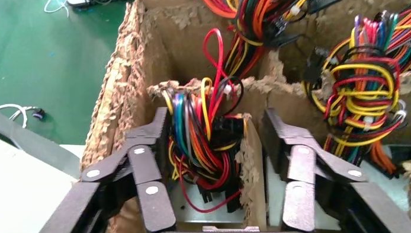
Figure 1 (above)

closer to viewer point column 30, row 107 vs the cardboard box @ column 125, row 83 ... the cardboard box @ column 125, row 83
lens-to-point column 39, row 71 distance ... 62.4 inches
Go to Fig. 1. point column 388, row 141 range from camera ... 8.7 inches
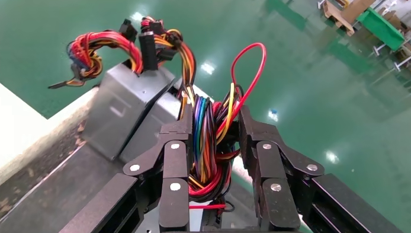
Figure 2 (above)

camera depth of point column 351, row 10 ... 152.2 inches
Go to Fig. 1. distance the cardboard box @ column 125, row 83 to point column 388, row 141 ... 8.6 inches
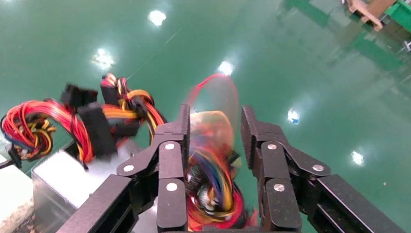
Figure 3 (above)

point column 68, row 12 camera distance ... 59.6 inches
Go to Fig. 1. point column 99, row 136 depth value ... 6.2 inches
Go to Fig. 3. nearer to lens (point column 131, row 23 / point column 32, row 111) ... point column 32, row 111
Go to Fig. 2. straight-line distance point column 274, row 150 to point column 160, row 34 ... 11.1 inches
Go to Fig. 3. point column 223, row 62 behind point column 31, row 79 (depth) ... 29.8 inches
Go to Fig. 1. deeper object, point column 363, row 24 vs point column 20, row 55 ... point column 20, row 55
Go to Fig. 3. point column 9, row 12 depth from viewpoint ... 52.0 inches
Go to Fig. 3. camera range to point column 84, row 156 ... 9.2 inches
